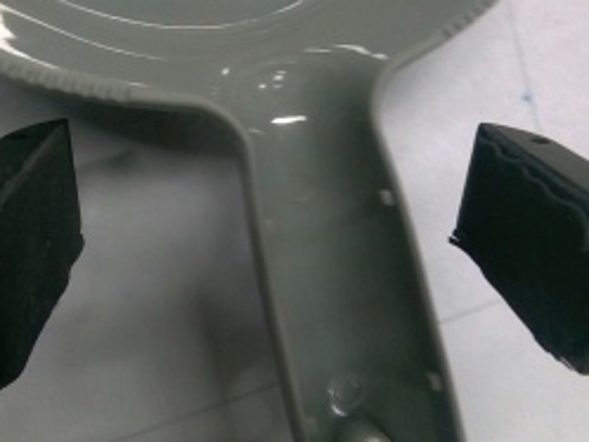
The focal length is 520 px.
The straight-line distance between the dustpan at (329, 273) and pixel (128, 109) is 2.3 inches.
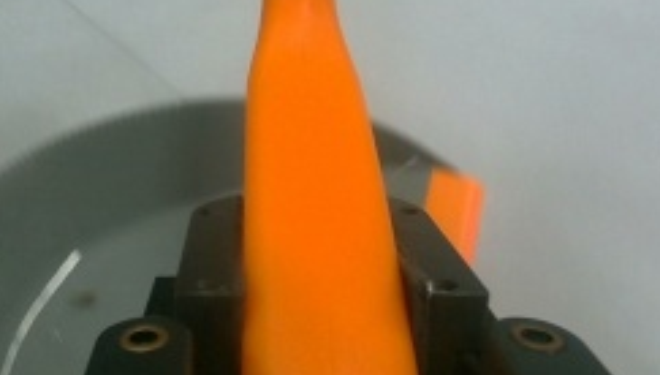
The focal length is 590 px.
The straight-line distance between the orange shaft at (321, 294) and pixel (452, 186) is 4.8 inches.
